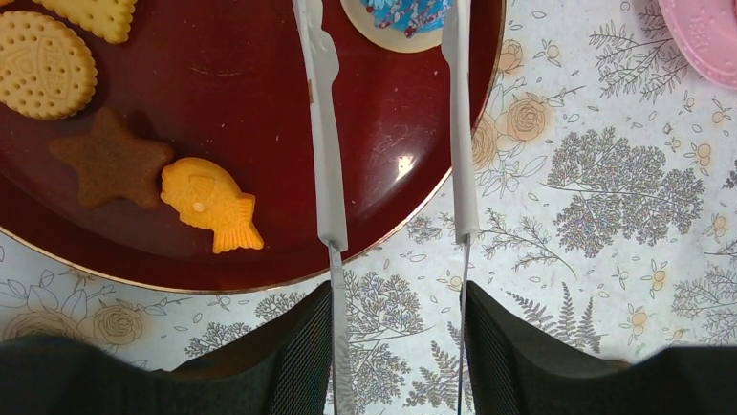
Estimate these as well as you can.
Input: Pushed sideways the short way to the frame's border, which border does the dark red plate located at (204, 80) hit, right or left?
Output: Left.
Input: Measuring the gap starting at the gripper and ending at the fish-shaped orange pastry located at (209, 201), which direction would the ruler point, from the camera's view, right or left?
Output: Left.
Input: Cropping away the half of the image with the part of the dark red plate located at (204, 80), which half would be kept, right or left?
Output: Right.
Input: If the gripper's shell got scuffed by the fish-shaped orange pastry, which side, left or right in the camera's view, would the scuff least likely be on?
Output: Right.
